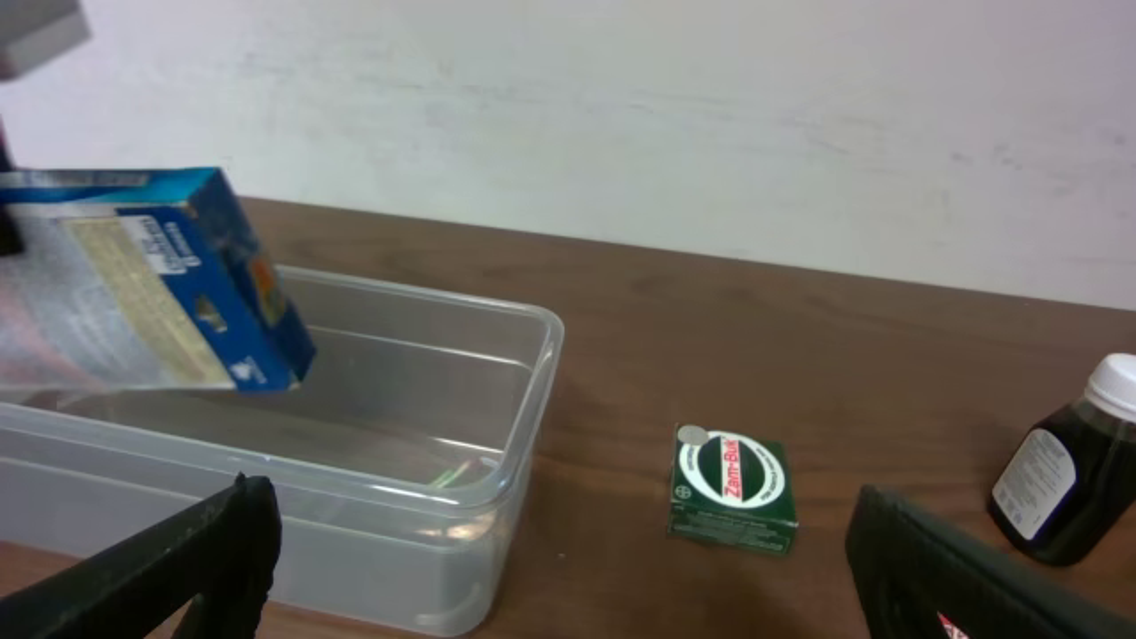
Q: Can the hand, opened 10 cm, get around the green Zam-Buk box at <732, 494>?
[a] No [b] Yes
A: [b] Yes
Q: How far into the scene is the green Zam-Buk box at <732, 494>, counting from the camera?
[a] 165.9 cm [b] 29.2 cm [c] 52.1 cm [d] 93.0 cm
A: [b] 29.2 cm
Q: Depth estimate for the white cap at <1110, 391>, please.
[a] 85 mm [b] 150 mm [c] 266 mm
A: [c] 266 mm
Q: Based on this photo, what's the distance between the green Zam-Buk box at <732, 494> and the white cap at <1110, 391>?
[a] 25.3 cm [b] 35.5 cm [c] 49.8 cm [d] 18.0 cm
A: [d] 18.0 cm
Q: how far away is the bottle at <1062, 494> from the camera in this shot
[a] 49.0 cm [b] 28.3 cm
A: [b] 28.3 cm
